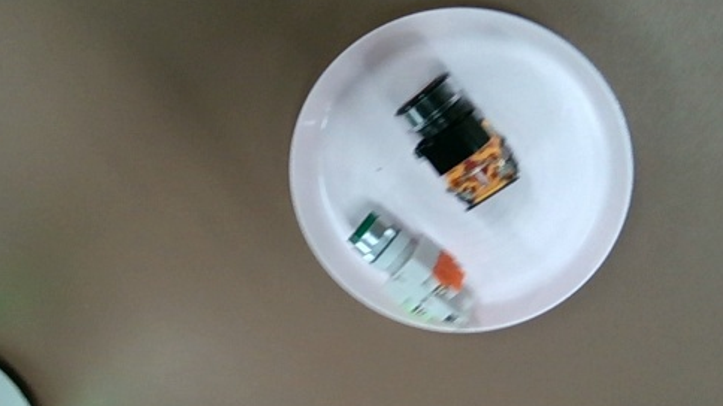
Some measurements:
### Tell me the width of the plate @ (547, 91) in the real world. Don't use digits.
eighteen centimetres

